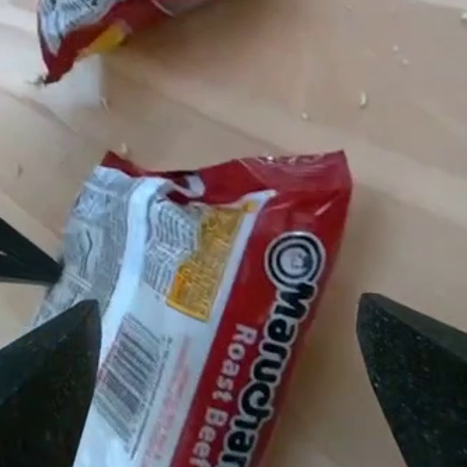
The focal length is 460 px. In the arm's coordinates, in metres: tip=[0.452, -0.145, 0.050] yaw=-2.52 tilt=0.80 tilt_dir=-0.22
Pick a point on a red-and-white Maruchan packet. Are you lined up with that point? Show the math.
Red-and-white Maruchan packet: at (89, 18)
Spot straight below the gripper: (261, 324)
Error right in the picture: about -0.073 m
Error up in the picture: about 0.126 m
Picture right, in the arm's axes = (cos(yaw), sin(yaw)) = (cos(-2.52), sin(-2.52)) = (-0.813, -0.582)
Picture up, in the arm's axes = (-sin(yaw), cos(yaw)) = (0.582, -0.813)
Move = error right * picture right + error up * picture up = -0.073 * (-0.813, -0.582) + 0.126 * (0.582, -0.813) = (0.133, -0.060) m
New position = tip + move = (0.452, -0.145) + (0.133, -0.060) = (0.585, -0.205) m
Length of the move = sqrt(0.133^2 + (-0.060)^2) = 0.146 m
Lined up (within 0.02 m)? 0.146 >= 0.02, so no
